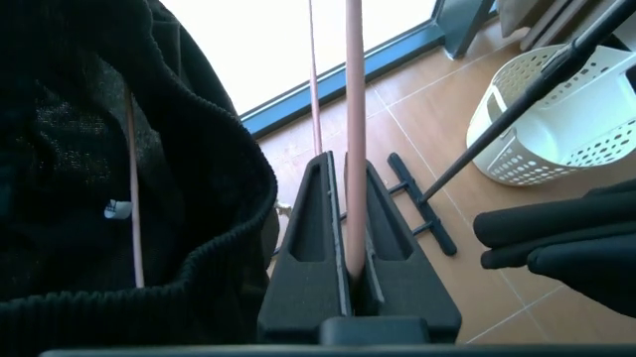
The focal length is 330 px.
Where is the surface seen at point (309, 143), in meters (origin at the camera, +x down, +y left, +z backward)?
(-0.140, 0.019, -1.247)

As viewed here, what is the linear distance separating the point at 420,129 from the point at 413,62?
0.939 feet

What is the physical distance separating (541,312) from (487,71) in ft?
2.924

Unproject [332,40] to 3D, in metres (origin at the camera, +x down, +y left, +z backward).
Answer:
(-0.532, -0.068, -1.227)

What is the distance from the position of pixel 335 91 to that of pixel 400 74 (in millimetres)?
276

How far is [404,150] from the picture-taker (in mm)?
1211

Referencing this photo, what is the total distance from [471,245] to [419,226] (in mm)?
180

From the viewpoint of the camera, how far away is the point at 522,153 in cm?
91.1

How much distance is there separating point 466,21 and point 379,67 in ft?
1.140

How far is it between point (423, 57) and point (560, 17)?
18.06 inches

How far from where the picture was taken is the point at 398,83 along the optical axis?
127.9 cm

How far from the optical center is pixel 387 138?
1227mm

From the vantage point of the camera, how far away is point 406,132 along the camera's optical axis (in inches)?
48.38

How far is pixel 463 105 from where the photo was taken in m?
1.251

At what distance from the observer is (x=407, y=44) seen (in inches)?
50.91

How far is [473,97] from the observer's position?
1.258 metres

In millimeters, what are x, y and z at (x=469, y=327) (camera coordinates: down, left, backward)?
(474, -495, -1027)

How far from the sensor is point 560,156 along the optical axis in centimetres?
111.5
